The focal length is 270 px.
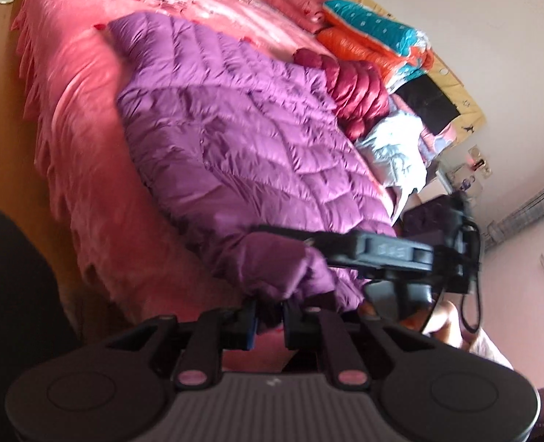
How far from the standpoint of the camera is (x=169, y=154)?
0.822ft

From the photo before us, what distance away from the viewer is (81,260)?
0.377 meters

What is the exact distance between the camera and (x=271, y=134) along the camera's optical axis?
0.401 meters

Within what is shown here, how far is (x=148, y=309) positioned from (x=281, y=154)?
273mm

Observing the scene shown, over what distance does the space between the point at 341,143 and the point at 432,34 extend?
171.1cm

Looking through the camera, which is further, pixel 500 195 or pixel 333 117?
pixel 500 195

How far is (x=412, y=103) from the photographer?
50.60 inches

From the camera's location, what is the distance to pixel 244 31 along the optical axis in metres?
0.728

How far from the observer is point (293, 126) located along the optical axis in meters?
0.483

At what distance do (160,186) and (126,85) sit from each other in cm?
17.8

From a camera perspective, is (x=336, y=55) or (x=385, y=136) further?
(x=336, y=55)

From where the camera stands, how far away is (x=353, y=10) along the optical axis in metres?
1.179

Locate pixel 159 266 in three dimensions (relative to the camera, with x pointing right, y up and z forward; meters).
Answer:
(-0.112, -0.044, 0.252)

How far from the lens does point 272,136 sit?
0.401 metres

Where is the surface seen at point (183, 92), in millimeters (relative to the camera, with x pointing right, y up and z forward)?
(-122, 179, 335)

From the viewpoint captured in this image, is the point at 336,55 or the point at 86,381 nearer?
the point at 86,381

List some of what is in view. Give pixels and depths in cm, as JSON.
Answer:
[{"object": "large purple quilted jacket", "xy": [238, 132], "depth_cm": 35.2}, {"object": "pink bed", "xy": [74, 105], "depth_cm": 26.9}, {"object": "maroon jacket", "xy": [358, 84], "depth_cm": 66.8}]

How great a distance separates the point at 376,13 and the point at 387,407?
1767 mm
